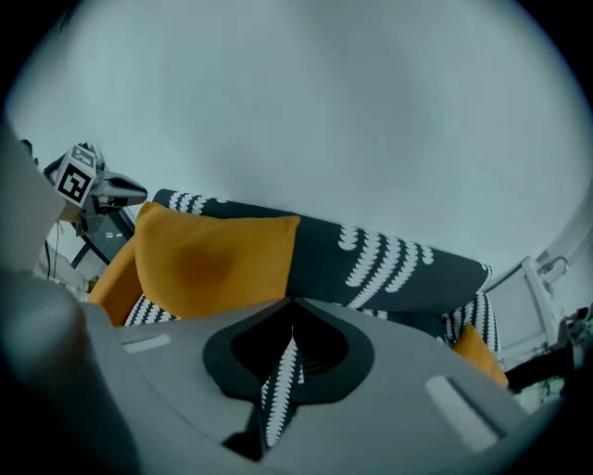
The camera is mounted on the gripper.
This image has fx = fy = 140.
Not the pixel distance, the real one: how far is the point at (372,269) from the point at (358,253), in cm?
7.1 cm

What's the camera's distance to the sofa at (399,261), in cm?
33.8 cm

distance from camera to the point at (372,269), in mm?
363 mm

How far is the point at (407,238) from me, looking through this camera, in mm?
346 mm

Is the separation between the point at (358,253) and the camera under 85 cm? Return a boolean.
true

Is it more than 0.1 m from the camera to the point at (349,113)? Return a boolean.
true

